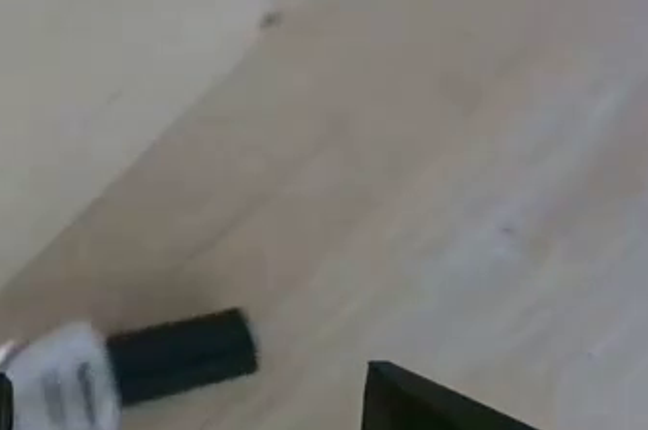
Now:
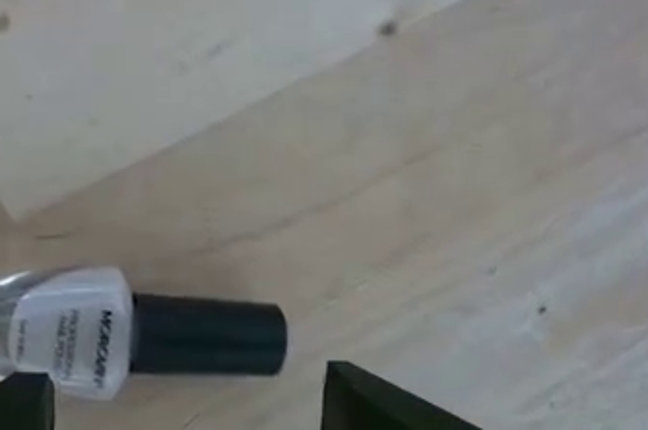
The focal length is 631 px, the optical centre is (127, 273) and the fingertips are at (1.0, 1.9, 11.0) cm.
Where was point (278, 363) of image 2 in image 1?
[253, 360]
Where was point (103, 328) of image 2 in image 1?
[84, 379]
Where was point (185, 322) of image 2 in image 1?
[158, 349]
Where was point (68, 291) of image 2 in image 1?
[45, 355]
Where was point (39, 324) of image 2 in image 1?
[27, 392]
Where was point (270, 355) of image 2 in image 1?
[246, 355]
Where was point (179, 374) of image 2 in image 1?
[168, 397]
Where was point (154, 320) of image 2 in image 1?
[129, 357]
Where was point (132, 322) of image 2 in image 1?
[110, 365]
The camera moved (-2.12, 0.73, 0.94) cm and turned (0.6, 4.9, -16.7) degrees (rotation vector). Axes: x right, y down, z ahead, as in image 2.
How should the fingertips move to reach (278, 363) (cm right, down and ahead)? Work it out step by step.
Same point in image 1: (253, 360)
Lens distortion: small
Without the rotation = (253, 360) rotated by (-0.6, -4.9, 16.7) degrees = (168, 390)
Shift in x = 168 - 278 = -110 px
Pixels from centre = 168 - 127 = 41 px
Depth = (focal length · move right - pixels from centre · move ahead) / shift = (631 · (-2.12) - 41 · 0.94) / (-110) = (-1337.72 - 38.54) / (-110) = -1376.26 / (-110) = 12.5 cm
Right of the camera = (x - centre x) · depth / focal length = (278 - 127) · 12.5 / 631 = 3.0 cm
Down from the camera = (y - centre y) · depth / focal length = (363 - 273) · 12.5 / 631 = 1.8 cm
Offset = (right, down, depth) - fingertips = (3.0, 1.8, 12.5) - (1.0, 1.9, 11.0) = (2.0, -0.1, 1.5) cm
Would closing now pinch that exact spot? no
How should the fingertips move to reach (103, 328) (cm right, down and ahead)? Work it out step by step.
Same point in image 1: (84, 379)
Lens distortion: small
Without the rotation = (84, 379) rotated by (-0.6, -4.9, 16.7) degrees = (0, 362)
Shift in x = 0 - 103 = -103 px
Pixels from centre = 0 - 127 = -127 px
Depth = (focal length · move right - pixels from centre · move ahead) / shift = (631 · (-2.12) - (-127) · 0.94) / (-103) = (-1337.72 - (-119.38)) / (-103) = -1218.34 / (-103) = 11.8 cm
Right of the camera = (x - centre x) · depth / focal length = (103 - 127) · 11.8 / 631 = -0.4 cm
Down from the camera = (y - centre y) · depth / focal length = (328 - 273) · 11.8 / 631 = 1.0 cm
Offset = (right, down, depth) - fingertips = (-0.4, 1.0, 11.8) - (1.0, 1.9, 11.0) = (-1.4, -0.9, 0.8) cm
Would closing now pinch that exact spot? maybe
